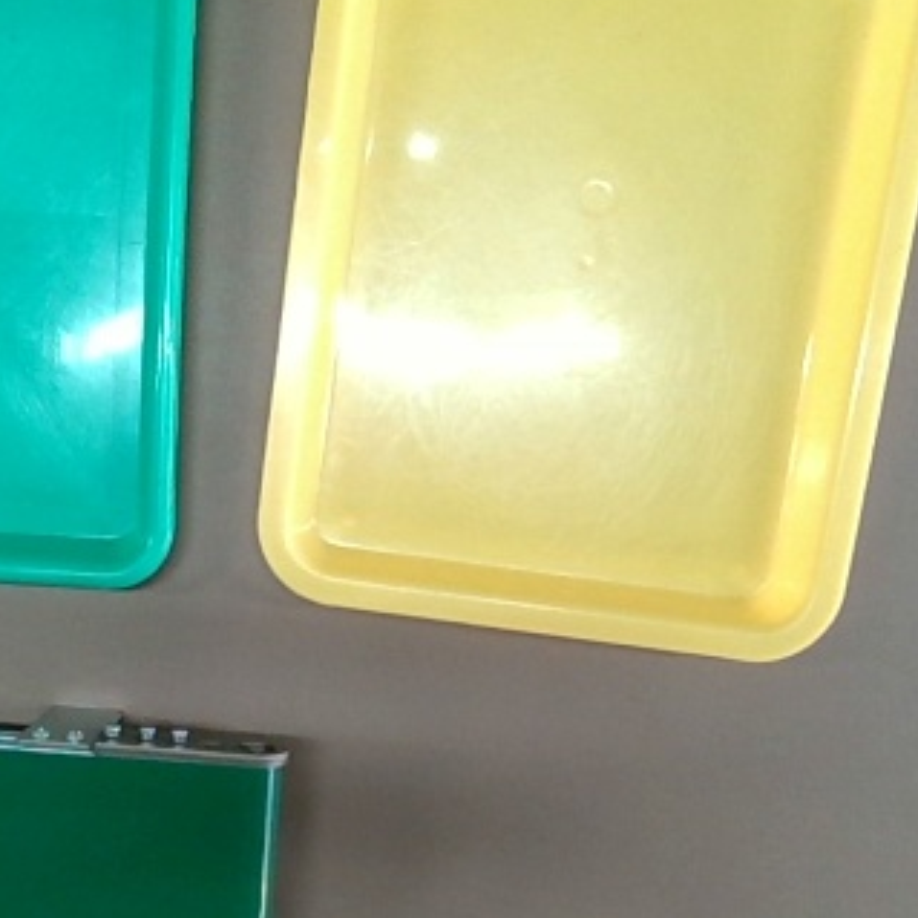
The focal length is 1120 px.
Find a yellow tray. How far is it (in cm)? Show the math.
Location: (620, 139)
Endpoints: (293, 216), (902, 290)
Span in the image = sqrt((902 - 293)^2 + (290 - 216)^2) = 613 px
Physical span: about 26.5 cm
Depth = focal length * physical span / span in the image = 1120 * 26.5 / 613 = 48.4 cm
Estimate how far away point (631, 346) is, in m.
0.509
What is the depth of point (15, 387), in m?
0.520
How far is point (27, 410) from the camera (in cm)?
52.2
